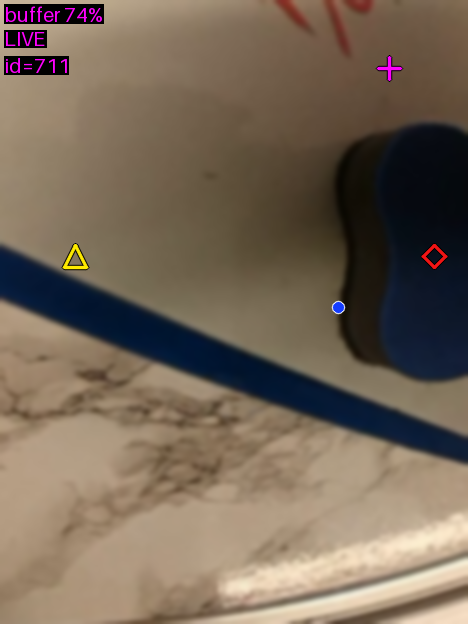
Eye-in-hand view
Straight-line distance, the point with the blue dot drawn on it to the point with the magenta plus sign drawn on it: 4cm.
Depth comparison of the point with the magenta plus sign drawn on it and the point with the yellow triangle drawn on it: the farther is the point with the magenta plus sign drawn on it.
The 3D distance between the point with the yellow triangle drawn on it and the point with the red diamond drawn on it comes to 5cm.
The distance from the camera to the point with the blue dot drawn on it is 8cm.
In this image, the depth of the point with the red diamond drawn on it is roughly 7cm.
